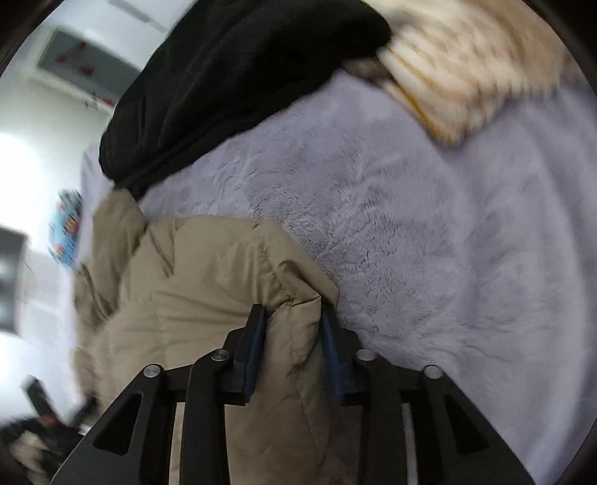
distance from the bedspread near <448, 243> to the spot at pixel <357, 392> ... 8.3 cm.
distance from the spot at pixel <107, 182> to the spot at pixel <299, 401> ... 64.3 cm.
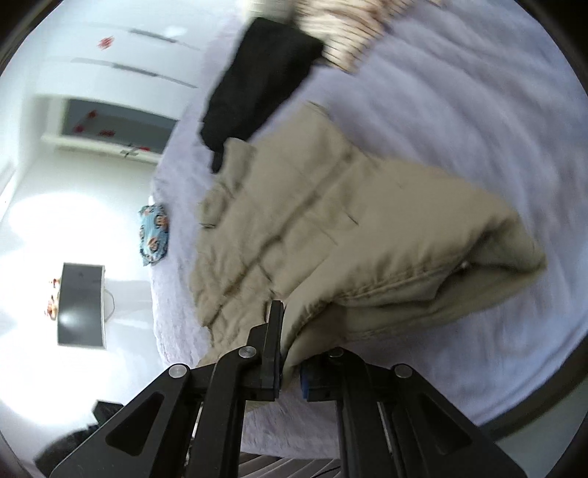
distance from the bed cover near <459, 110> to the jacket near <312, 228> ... 27.3 cm.
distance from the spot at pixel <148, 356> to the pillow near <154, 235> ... 117.9 cm.
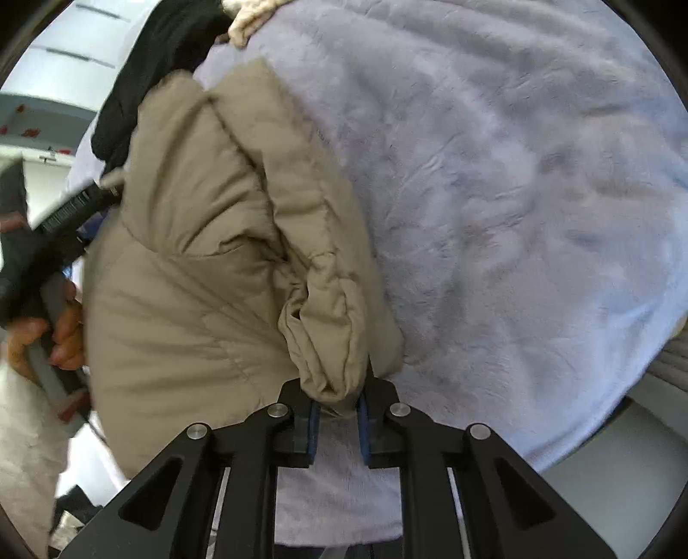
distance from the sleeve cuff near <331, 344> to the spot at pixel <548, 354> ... 13.0 cm.
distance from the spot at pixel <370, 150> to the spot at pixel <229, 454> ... 18.7 cm.
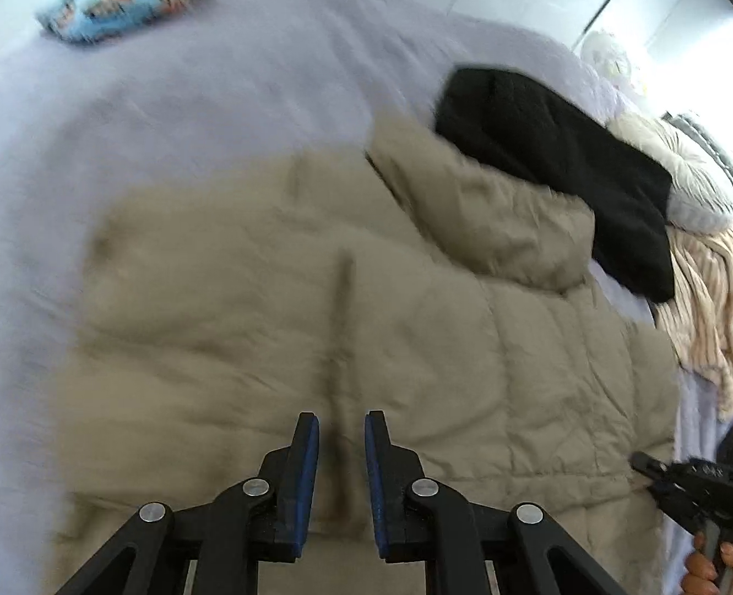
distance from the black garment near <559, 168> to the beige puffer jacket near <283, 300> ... 40.9 cm.
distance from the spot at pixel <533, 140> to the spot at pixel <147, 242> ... 42.8 cm.
